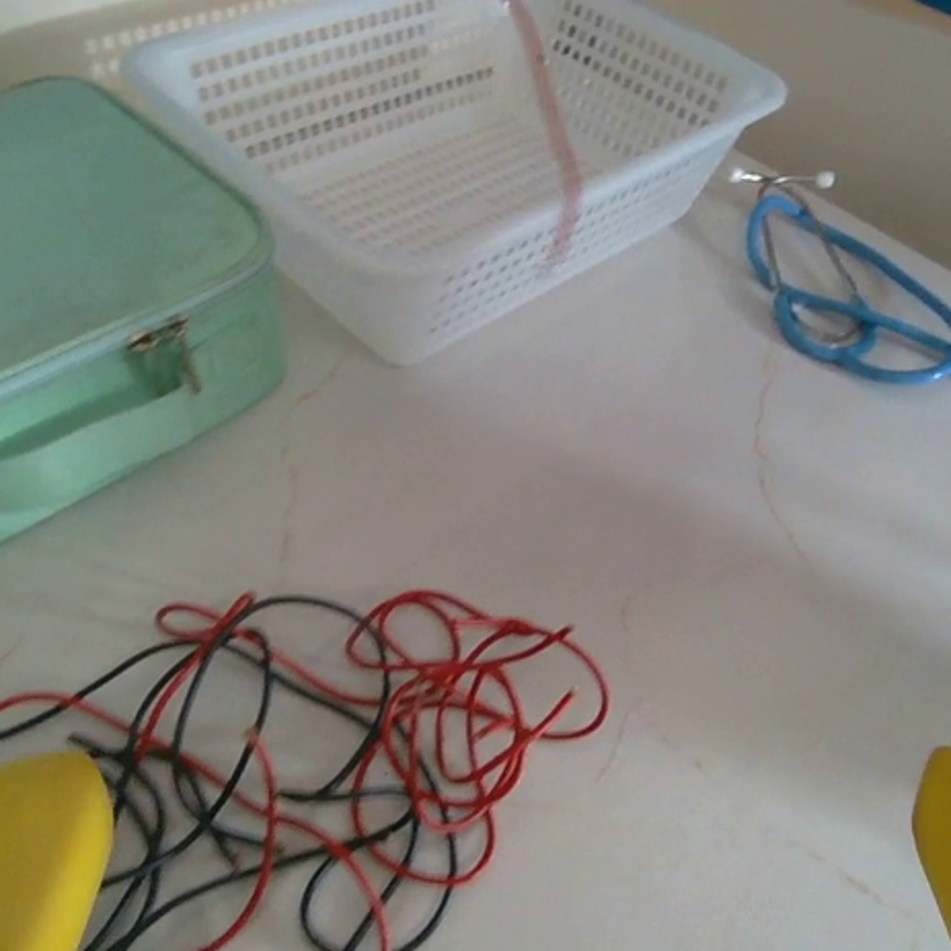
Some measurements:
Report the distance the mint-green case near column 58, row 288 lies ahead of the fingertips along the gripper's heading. 292 mm.
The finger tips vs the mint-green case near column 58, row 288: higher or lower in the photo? Lower.
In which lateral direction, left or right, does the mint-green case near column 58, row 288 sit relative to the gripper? Left.
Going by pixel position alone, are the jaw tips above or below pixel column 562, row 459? Below.
